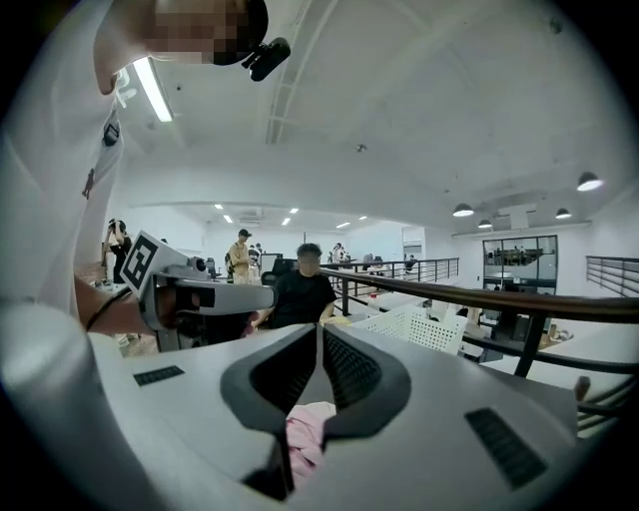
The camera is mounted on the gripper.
**Depth estimate for the point at (206, 143), please. I need it in feet.**
Somewhere near 6.5 feet.

**How far away does the point at (309, 139) sit from the point where this was shot? I need it in feet.**
Its depth is about 8.1 feet.

**What's the z-distance of the point at (292, 281) from the camera? I need it in feet.**
That's 4.0 feet.

**I want to know how far the point at (247, 185) is from the camera. I need it in feet.**
Roughly 7.7 feet.

**How do the point at (292, 156) and the point at (204, 183) compare, which is closer to the camera?**
That's the point at (204, 183).

**Find the distance between the point at (311, 202) and the camera. I need it in feet.**
Estimated at 9.2 feet.

